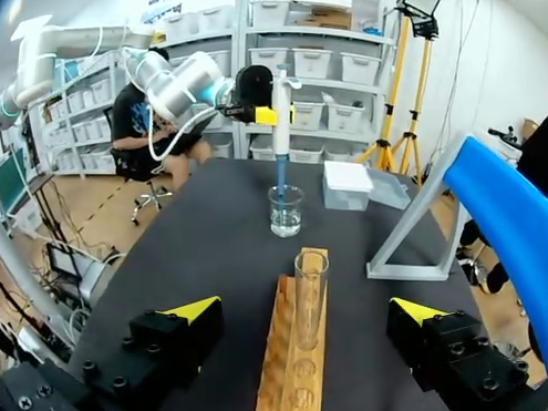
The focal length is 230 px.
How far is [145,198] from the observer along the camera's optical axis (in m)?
2.00

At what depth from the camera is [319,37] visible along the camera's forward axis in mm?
1675

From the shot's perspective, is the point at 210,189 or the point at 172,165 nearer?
the point at 210,189

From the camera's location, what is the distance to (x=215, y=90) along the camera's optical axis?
51.0 centimetres

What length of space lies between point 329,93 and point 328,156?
598mm

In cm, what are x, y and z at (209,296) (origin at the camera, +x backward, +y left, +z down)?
(-34.3, 10.6, 14.1)

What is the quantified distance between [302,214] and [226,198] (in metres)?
0.20

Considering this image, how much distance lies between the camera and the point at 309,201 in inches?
22.10

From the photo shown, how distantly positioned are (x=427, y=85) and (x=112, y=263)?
3.12m

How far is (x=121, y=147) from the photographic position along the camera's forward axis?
1351 mm

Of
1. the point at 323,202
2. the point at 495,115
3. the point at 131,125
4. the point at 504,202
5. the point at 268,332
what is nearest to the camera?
the point at 504,202

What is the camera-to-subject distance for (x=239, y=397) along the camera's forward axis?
21.3 centimetres

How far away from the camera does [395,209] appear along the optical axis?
0.52 metres

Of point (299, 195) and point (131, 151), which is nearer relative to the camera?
point (299, 195)

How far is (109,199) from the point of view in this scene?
2042 millimetres

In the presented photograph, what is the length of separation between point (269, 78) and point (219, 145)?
176.5 centimetres

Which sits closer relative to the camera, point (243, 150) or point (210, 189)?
point (210, 189)

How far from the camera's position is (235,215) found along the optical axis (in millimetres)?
517

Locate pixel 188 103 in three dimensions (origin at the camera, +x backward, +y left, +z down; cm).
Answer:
(-48.3, 20.3, -23.5)

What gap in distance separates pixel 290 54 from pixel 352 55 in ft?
1.57

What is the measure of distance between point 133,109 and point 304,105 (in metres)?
1.25

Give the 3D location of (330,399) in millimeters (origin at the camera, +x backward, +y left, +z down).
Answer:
(-204, -59, 234)

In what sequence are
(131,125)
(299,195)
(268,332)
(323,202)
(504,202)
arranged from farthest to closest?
(131,125), (323,202), (299,195), (268,332), (504,202)
